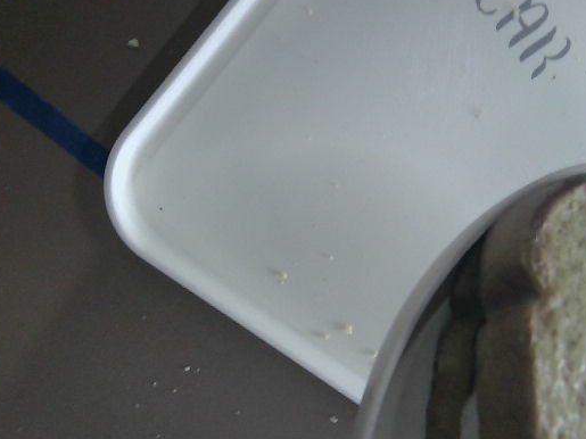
i need the depth for the spot at (471,138)
I need it in millimeters. -> 258 millimetres, roughly.
Check whether the distance from the camera to the spot at (543,344) is below 70 millimetres. -> no
Quick check: how far is the spot at (501,81) from the spot at (543,344)? I need it in millimeters. -> Around 171 millimetres.
